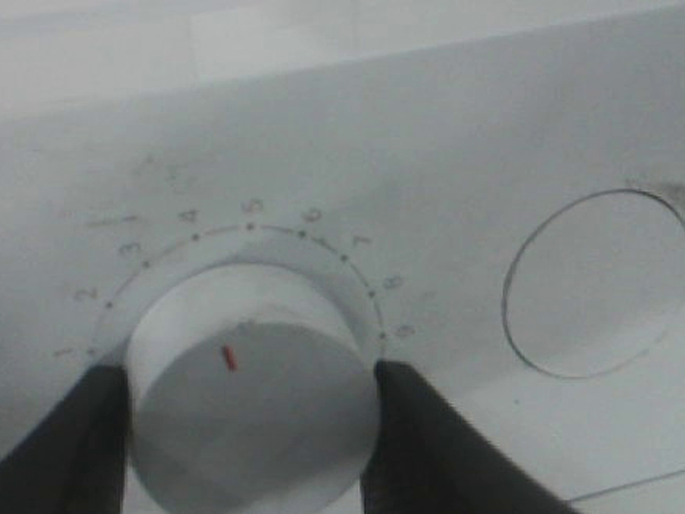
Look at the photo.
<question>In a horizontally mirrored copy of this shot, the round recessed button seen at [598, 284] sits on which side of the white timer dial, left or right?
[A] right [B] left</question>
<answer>[B]</answer>
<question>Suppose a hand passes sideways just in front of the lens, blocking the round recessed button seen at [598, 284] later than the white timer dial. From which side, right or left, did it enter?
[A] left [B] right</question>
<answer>[A]</answer>
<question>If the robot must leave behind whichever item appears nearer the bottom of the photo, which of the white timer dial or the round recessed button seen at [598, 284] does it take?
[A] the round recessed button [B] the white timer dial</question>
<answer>[A]</answer>
